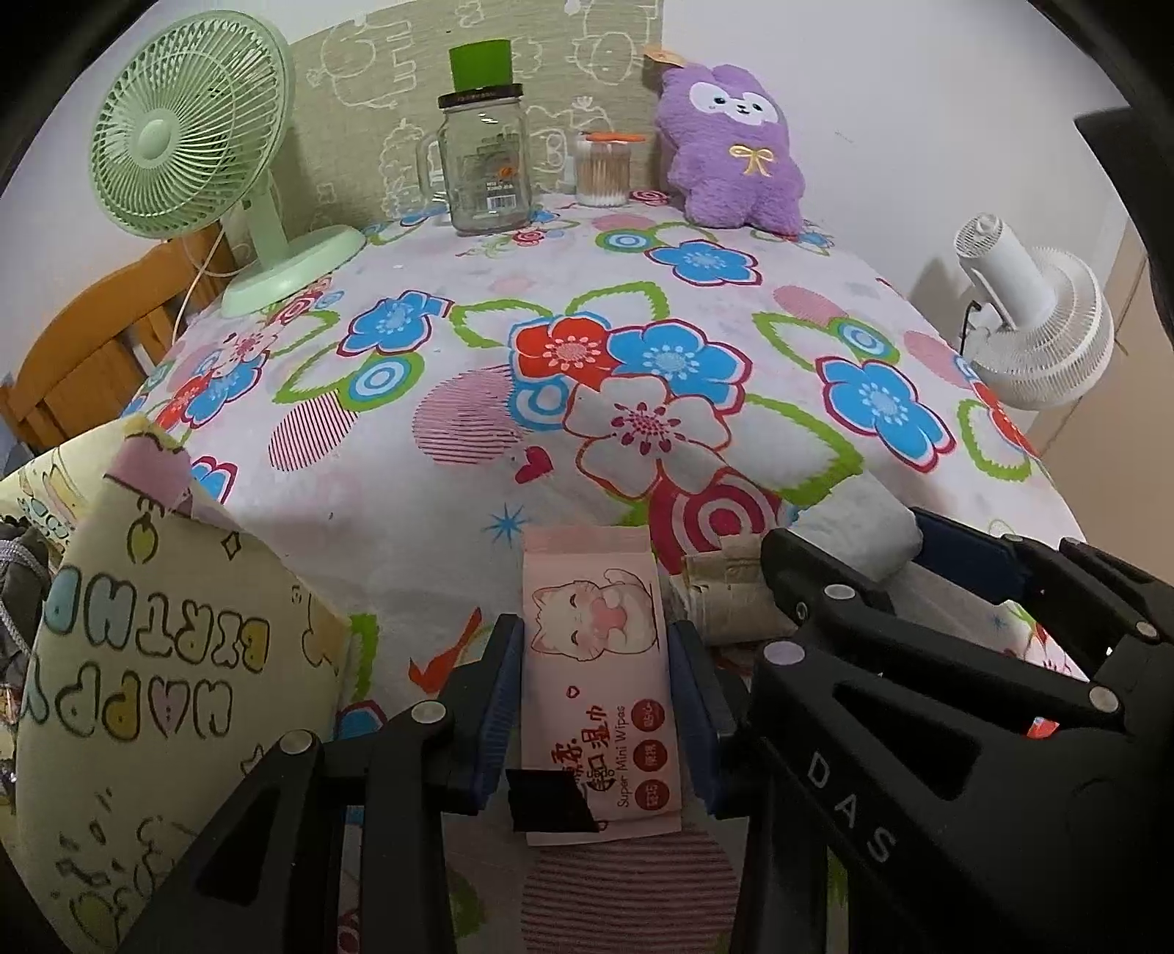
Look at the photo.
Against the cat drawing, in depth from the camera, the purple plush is farther.
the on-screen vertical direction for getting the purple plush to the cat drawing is down
